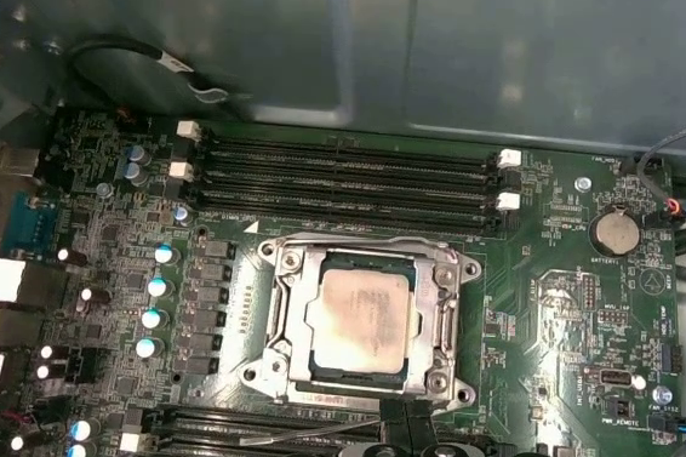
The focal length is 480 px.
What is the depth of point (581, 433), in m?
0.206
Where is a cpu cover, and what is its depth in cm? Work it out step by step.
Position in the image: (296, 306)
Edge pixels: (354, 397), (362, 237)
Span in the image = √((362 − 354)² + (397 − 237)²) = 160 px
Real span ≈ 7.0 cm
Distance from the camera = focal length × real span ÷ span in the image = 480 × 7.0 ÷ 160 = 21.0 cm
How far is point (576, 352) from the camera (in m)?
0.214
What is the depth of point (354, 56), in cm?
17.9
